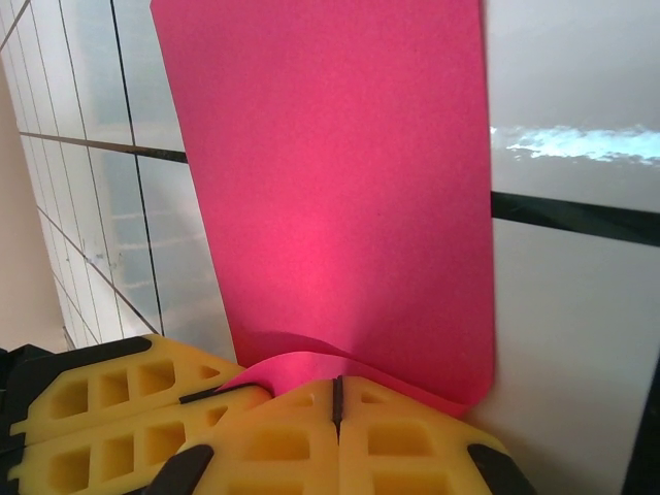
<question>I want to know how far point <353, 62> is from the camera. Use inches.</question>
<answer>3 in</answer>
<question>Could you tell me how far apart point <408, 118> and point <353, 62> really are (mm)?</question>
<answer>17 mm</answer>
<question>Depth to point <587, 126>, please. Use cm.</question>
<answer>5 cm</answer>
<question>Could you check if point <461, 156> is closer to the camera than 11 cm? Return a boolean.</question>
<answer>true</answer>
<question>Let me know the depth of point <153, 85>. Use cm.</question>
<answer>15 cm</answer>
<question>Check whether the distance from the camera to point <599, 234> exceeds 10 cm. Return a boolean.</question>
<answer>false</answer>
